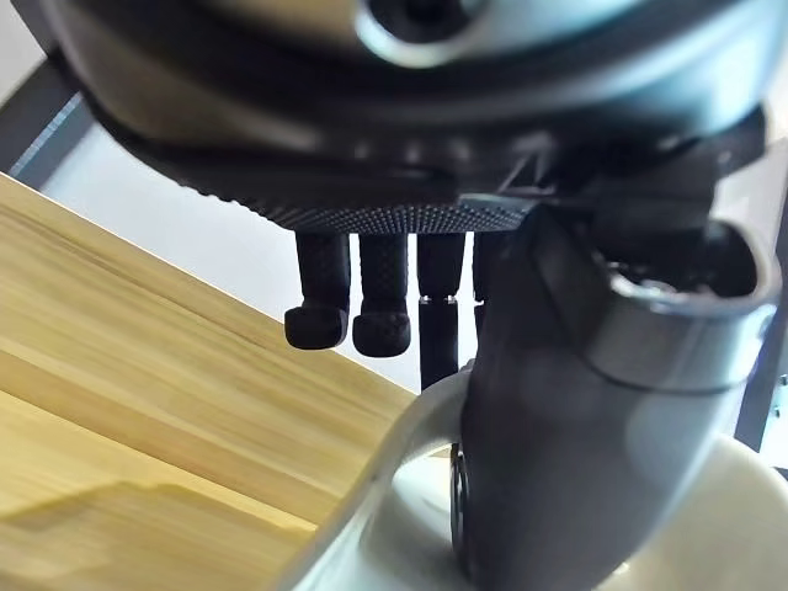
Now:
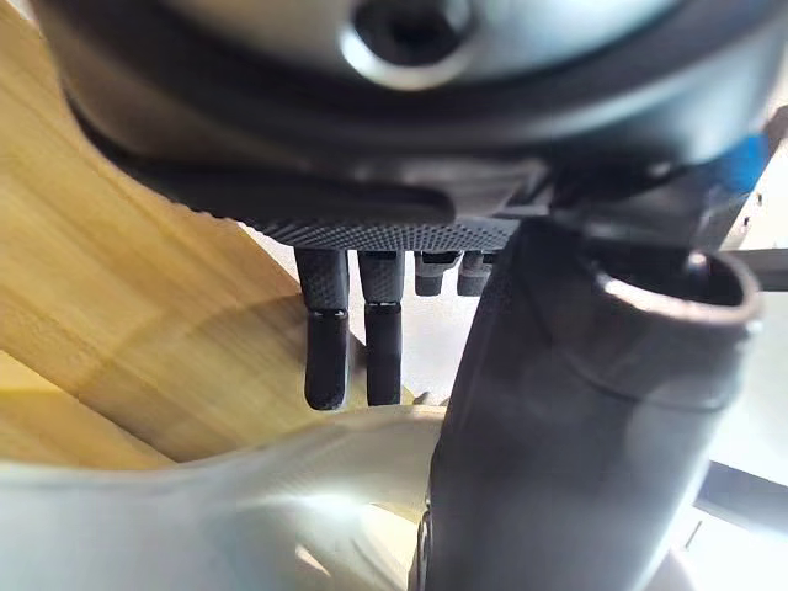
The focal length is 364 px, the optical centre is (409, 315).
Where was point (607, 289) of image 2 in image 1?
moved
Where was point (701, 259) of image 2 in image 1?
moved
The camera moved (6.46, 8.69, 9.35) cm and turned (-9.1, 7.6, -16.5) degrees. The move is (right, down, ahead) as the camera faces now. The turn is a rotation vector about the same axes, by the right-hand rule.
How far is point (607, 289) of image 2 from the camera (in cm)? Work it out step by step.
In image 1: it moved, so can't triangulate
Estimated depth ≈ 4.8 cm
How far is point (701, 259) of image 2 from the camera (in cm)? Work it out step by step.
In image 1: it moved, so can't triangulate
Estimated depth ≈ 4.8 cm
